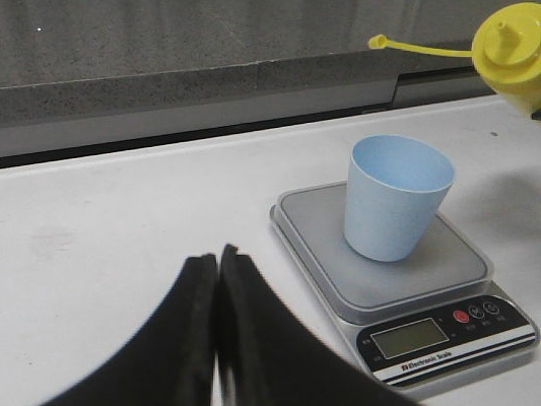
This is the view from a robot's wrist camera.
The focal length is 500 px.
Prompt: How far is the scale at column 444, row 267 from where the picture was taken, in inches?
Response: 16.0 in

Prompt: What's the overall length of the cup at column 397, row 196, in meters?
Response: 0.102 m

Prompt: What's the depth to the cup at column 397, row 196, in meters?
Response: 0.354 m

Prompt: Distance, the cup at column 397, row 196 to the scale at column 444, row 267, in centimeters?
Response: 9.8 cm

